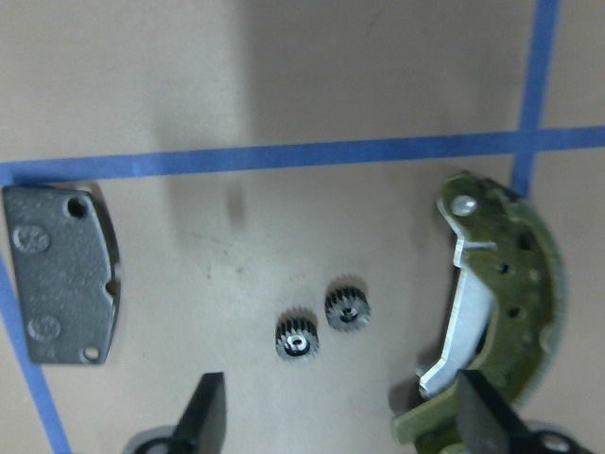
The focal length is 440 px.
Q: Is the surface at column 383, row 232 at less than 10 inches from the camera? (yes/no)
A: Yes
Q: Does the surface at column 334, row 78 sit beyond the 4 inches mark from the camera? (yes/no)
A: Yes
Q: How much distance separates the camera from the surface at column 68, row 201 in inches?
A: Around 7.4 inches
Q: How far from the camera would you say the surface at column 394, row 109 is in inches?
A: Around 7.6 inches
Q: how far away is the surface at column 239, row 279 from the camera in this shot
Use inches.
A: Around 8.6 inches
